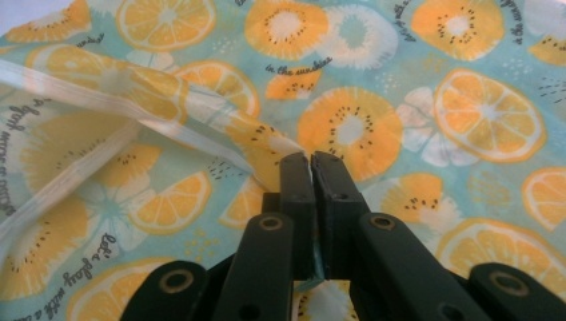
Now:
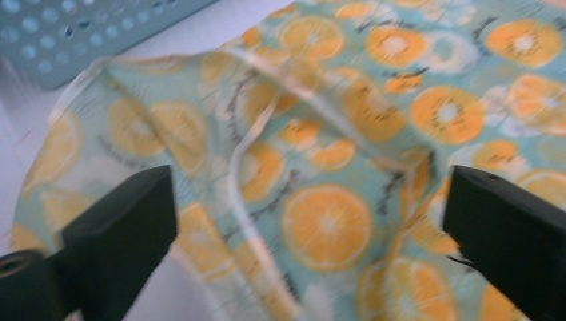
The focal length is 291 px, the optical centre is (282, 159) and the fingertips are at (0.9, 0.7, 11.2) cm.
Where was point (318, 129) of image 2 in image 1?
[161, 152]
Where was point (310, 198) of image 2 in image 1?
[119, 287]
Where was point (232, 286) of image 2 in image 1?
out of view
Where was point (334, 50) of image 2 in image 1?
[198, 32]
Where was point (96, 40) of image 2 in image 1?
out of view
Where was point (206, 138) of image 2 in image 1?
out of view
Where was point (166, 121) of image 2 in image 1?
out of view
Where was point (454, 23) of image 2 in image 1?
out of view
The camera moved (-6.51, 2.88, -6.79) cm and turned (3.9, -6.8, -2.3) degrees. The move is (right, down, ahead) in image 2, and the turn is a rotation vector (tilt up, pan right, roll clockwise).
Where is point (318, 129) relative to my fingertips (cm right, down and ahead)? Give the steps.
Same point in image 1: (161, 152)
Lens distortion: small
Without the rotation = (161, 152) rotated by (-3.9, 6.8, 2.3) degrees = (200, 168)
Parallax in x = 200 − 318 = -118 px
Pixels from centre = 200 − 282 = -82 px
Depth = (focal length × move right − pixels from centre × move ahead) ÷ parallax = (291 × (-6.51) − (-82) × (-6.79)) ÷ (-118) = (-1894.41 − 556.78) ÷ (-118) = -2451.19 ÷ (-118) = 20.8 cm
Right of the camera = (x − centre x) × depth ÷ focal length = (318 − 282) × 20.8 ÷ 291 = 2.6 cm
Down from the camera = (y − centre y) × depth ÷ focal length = (129 − 159) × 20.8 ÷ 291 = -2.1 cm
From the fingertips = (right, down, depth) − fingertips = (2.6, -2.1, 20.8) − (0.9, 0.7, 11.2) = (1.7, -2.8, 9.6) cm
Between the fingers? no
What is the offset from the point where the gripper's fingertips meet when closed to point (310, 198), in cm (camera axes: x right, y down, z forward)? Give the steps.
Same point in image 1: (119, 287)
Lens distortion: small
Without the rotation = (119, 287) rotated by (-3.9, 6.8, 2.3) degrees = (152, 297)
Parallax in x = 152 − 310 = -158 px
Pixels from centre = 152 − 282 = -130 px
Depth = (focal length × move right − pixels from centre × move ahead) ÷ parallax = (291 × (-6.51) − (-130) × (-6.79)) ÷ (-158) = (-1894.41 − 882.7) ÷ (-158) = -2777.11 ÷ (-158) = 17.6 cm
Right of the camera = (x − centre x) × depth ÷ focal length = (310 − 282) × 17.6 ÷ 291 = 1.7 cm
Down from the camera = (y − centre y) × depth ÷ focal length = (198 − 159) × 17.6 ÷ 291 = 2.4 cm
From the fingertips = (right, down, depth) − fingertips = (1.7, 2.4, 17.6) − (0.9, 0.7, 11.2) = (0.8, 1.7, 6.4) cm
Between the fingers? no
